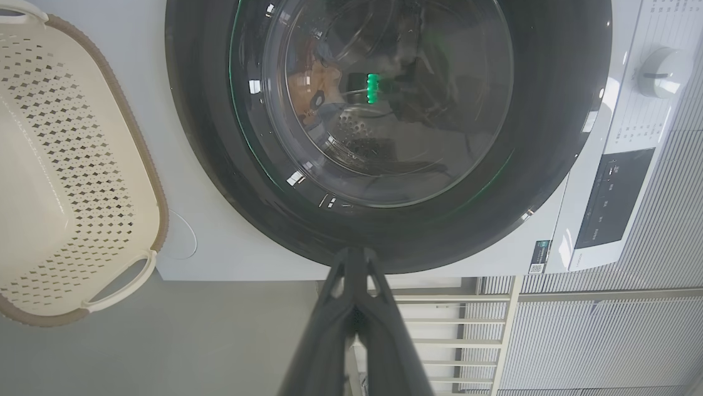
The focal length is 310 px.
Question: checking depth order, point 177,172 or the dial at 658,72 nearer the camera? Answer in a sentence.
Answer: Of point 177,172 and the dial at 658,72, the lower depth value goes to the dial at 658,72.

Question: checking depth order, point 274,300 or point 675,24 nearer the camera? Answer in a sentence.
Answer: Of point 274,300 and point 675,24, the lower depth value goes to point 675,24.

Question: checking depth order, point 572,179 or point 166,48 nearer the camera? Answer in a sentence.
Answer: Of point 572,179 and point 166,48, the lower depth value goes to point 166,48.

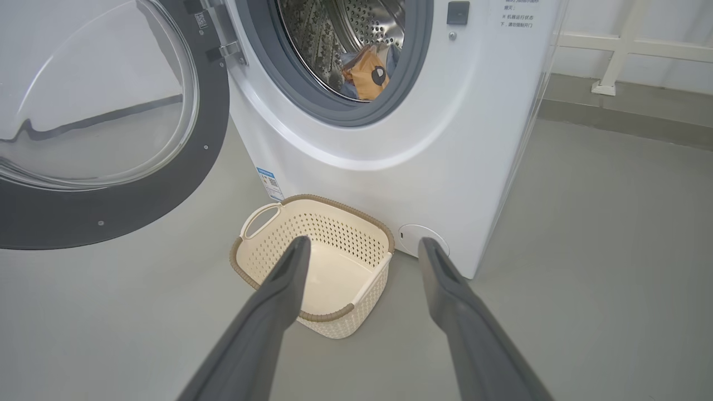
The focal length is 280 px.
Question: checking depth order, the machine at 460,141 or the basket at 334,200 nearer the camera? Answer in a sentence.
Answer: Of the machine at 460,141 and the basket at 334,200, the lower depth value goes to the machine.

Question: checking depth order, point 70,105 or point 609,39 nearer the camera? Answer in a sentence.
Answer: Of point 70,105 and point 609,39, the lower depth value goes to point 70,105.

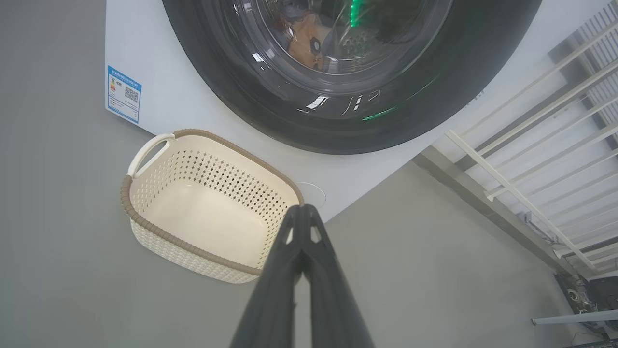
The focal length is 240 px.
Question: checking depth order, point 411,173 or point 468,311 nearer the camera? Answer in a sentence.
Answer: Of point 411,173 and point 468,311, the lower depth value goes to point 468,311.

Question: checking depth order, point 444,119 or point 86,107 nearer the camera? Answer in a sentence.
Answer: Of point 444,119 and point 86,107, the lower depth value goes to point 444,119.

